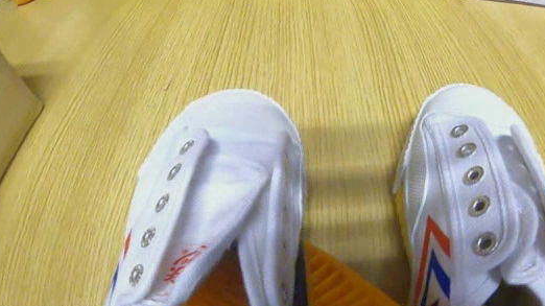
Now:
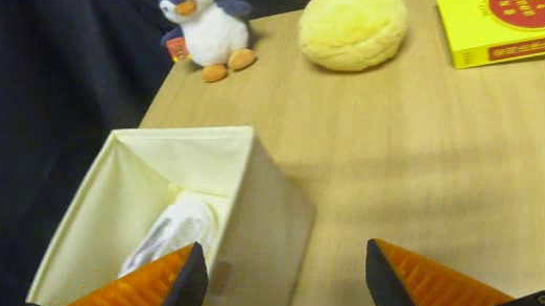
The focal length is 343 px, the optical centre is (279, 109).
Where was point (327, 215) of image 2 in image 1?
[52, 111]
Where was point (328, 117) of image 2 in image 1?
[98, 21]
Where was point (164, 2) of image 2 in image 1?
out of view
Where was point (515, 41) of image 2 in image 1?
out of view
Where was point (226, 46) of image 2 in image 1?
out of view
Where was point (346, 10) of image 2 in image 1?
out of view
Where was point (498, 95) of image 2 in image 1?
out of view
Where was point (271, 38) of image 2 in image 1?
out of view
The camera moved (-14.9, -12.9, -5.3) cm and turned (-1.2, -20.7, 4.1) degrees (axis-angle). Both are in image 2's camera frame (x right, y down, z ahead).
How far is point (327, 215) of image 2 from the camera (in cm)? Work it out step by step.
Same point in image 1: (52, 111)
Lens distortion: too large to triangulate
Depth by eye ≈ 36.1 cm
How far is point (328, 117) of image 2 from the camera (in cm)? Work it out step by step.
Same point in image 1: (98, 21)
Lens distortion: too large to triangulate
Depth by eye ≈ 45.8 cm
